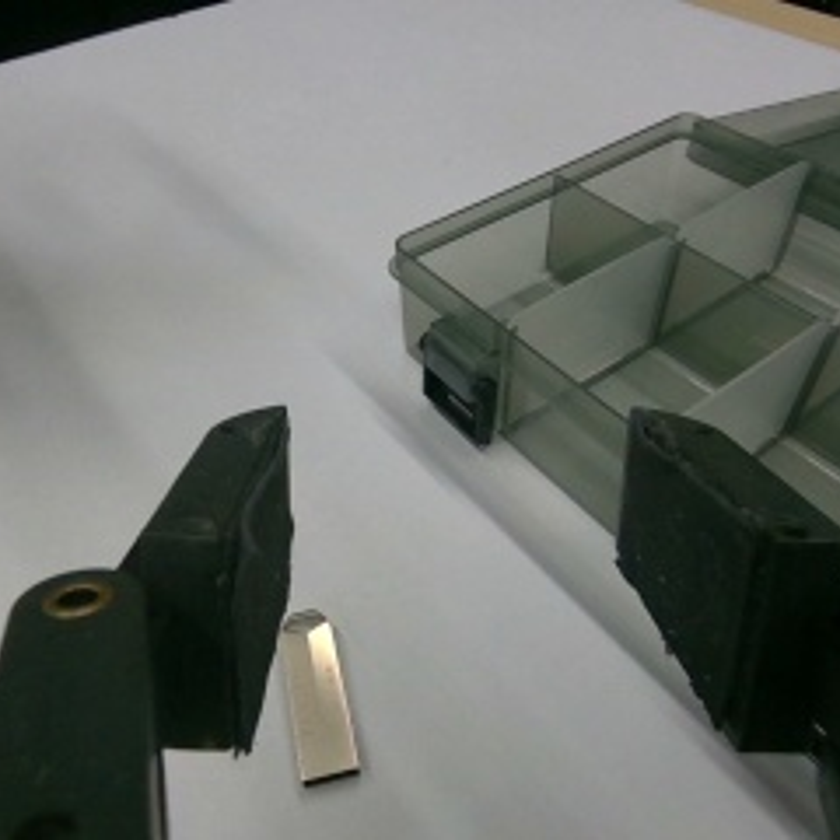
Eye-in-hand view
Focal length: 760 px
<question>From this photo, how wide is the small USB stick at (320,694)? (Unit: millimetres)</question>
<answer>Around 13 mm, I'd say.</answer>
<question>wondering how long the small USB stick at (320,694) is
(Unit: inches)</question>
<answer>Maybe 1.5 in.</answer>
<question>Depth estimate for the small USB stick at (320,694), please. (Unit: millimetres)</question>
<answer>169 mm, roughly.</answer>
